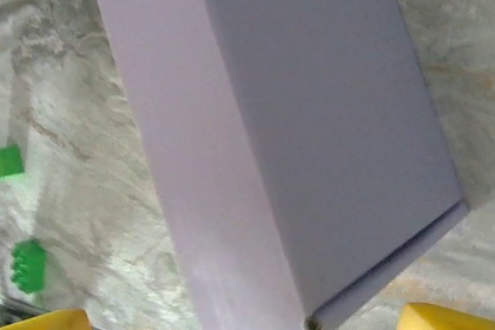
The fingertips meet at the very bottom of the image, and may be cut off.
Please report the up or down distance, in the wrist camera image, between the gripper's pointing line and the box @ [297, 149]. I need it in millimeters. Return JSON. Positive means down. -> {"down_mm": -17}
If I wanted my jaws lined up with the box, how far would I slide sideways, in millimeters? Return JSON. Use signs: + is right. -> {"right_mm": 16}
How far to go forward till I'm level with the box, in millimeters? Return JSON. -> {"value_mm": 50}
